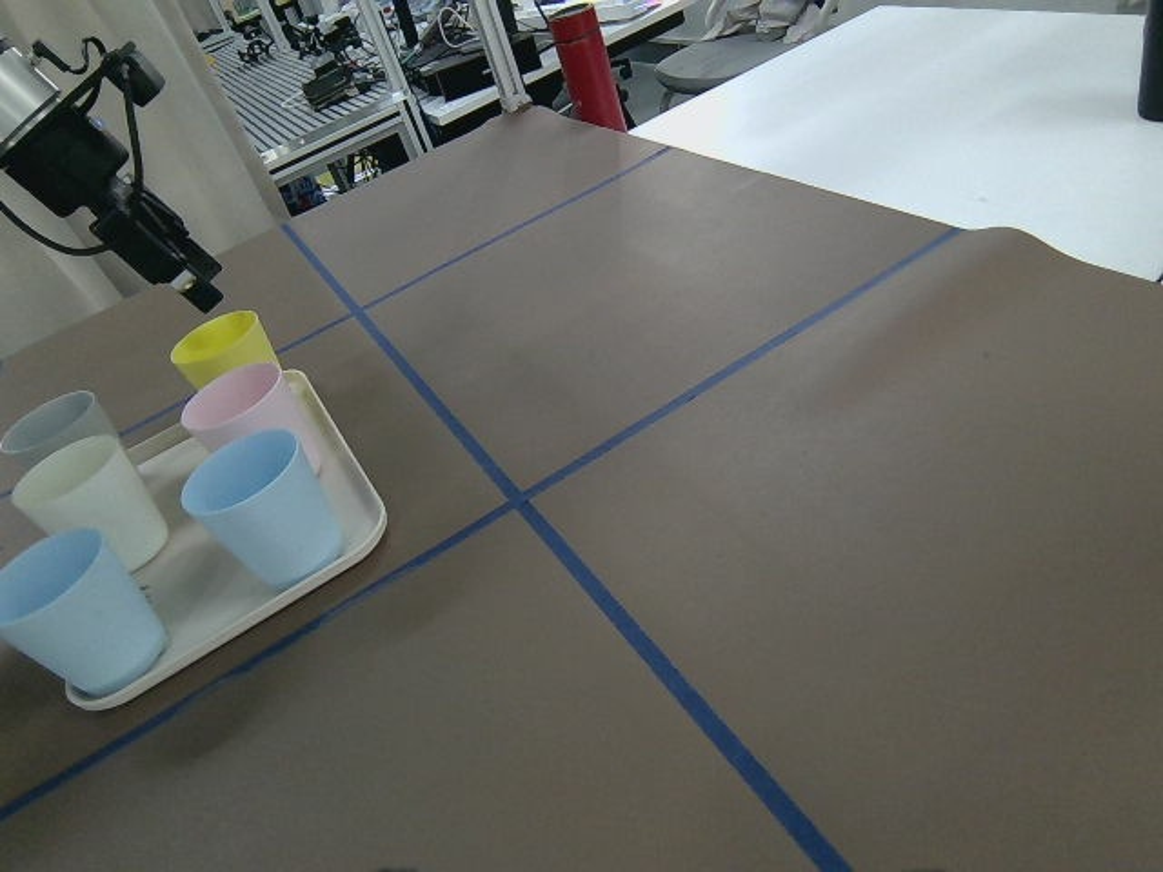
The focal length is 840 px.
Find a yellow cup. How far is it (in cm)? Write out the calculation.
Position in the image: (231, 340)
Edge pixels: (172, 363), (266, 334)
Span in the image = √((266 - 172)² + (363 - 334)²) = 98 px
Physical span ≈ 7.6 cm
Distance from the camera = focal length · physical span / span in the image = 840 · 7.6 / 98 = 65.1 cm
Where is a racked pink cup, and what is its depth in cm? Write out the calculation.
Position in the image: (248, 400)
Edge pixels: (193, 397), (307, 420)
Span in the image = √((307 - 193)² + (420 - 397)²) = 116 px
Physical span ≈ 8.2 cm
Distance from the camera = focal length · physical span / span in the image = 840 · 8.2 / 116 = 59.4 cm
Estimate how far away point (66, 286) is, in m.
1.52
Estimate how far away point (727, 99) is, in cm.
131.0
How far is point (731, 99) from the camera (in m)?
1.30
